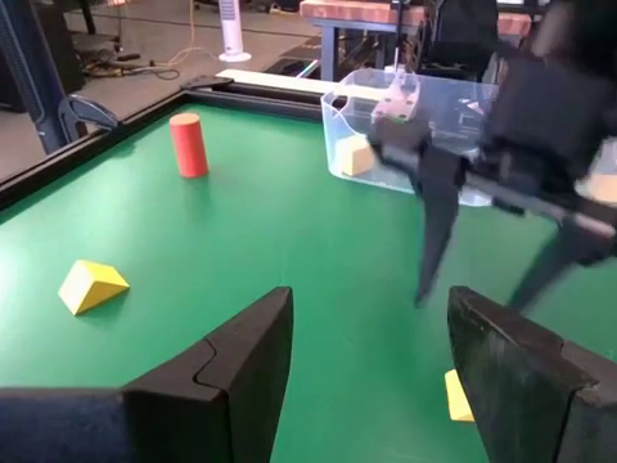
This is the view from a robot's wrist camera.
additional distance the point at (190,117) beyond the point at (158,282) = 10.9 centimeters
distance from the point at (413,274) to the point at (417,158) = 11.8 centimeters
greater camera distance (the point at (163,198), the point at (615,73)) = the point at (163,198)
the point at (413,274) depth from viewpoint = 32.4 centimeters
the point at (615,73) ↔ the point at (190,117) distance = 36.5 centimeters
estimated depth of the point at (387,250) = 34.9 centimeters
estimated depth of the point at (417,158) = 23.6 centimeters
